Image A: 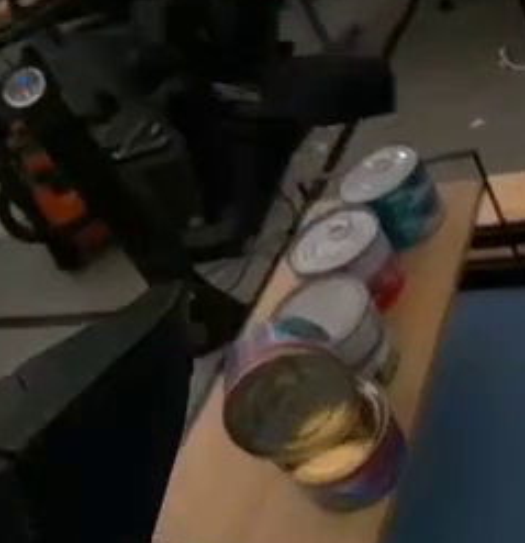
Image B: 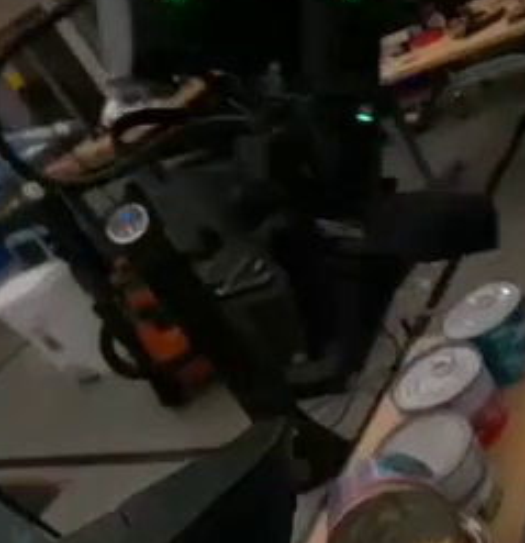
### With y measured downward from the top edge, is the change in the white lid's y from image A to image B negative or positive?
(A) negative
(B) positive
B

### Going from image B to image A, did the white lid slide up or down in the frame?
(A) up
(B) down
A

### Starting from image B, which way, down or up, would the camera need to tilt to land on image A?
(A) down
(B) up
A

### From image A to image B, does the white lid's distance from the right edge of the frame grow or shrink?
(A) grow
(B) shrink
B

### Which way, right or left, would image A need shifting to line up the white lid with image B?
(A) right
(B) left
A

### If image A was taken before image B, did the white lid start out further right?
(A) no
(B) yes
A

